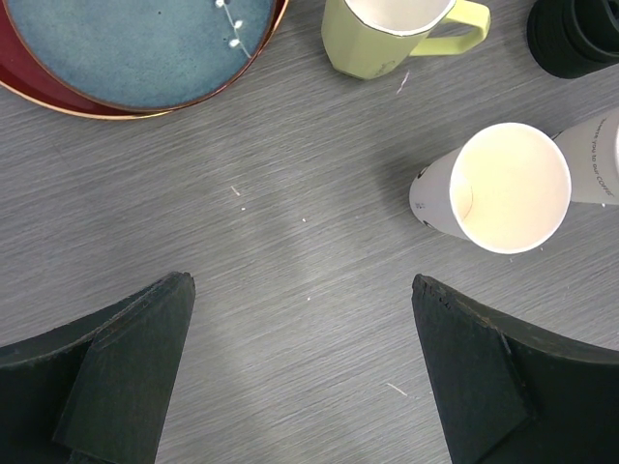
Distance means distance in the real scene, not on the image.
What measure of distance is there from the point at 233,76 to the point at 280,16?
0.066 metres

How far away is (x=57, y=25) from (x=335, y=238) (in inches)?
11.28

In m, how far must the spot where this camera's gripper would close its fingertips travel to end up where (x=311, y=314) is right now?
0.212

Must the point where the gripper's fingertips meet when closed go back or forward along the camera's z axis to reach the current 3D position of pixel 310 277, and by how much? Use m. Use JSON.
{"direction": "forward", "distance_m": 0.203}

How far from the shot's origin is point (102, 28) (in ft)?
1.009

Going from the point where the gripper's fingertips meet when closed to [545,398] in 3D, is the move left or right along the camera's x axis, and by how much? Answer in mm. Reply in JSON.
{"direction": "right", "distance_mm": 46}

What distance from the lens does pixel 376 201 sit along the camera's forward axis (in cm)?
35.6

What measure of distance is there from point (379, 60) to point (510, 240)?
16.1 centimetres

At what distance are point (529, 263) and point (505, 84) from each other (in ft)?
0.582

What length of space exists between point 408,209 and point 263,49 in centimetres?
19.7

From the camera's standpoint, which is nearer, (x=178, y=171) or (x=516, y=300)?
(x=178, y=171)

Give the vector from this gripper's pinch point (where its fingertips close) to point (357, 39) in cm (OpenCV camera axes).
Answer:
(3.5, -15.1, 10.8)

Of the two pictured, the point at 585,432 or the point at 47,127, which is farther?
the point at 47,127

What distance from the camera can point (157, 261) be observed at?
336 mm

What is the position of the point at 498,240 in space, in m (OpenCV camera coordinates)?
(0.130, 0.004, 0.262)

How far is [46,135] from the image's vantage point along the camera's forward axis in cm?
32.2

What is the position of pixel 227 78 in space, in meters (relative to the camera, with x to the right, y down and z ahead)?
(-0.067, -0.125, 0.305)

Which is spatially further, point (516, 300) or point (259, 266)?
point (516, 300)

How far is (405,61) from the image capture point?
35.4 centimetres

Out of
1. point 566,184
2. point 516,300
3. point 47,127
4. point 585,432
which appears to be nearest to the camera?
point 585,432

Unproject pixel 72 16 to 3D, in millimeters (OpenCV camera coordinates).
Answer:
(-192, -175, 303)

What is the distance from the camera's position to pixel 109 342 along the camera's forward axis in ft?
0.283

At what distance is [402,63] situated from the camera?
35.4 centimetres

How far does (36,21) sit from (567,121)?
48.0 cm

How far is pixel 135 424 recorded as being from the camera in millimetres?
100

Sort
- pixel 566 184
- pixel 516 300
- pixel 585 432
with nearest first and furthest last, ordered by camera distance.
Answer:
pixel 585 432, pixel 566 184, pixel 516 300

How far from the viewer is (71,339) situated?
3.22 inches
